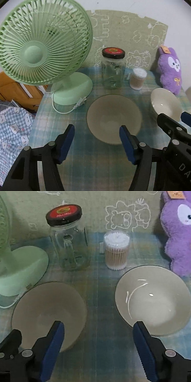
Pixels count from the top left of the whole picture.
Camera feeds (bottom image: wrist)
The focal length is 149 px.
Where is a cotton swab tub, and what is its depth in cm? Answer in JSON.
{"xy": [116, 250], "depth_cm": 29.2}
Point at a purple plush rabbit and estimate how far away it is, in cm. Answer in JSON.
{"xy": [188, 232], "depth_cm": 26.1}
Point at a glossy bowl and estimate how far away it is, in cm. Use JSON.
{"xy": [153, 300], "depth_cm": 25.5}
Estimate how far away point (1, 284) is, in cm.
32.4
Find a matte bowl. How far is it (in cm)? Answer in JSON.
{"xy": [49, 312], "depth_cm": 25.1}
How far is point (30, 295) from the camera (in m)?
0.237
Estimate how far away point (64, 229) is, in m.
0.255
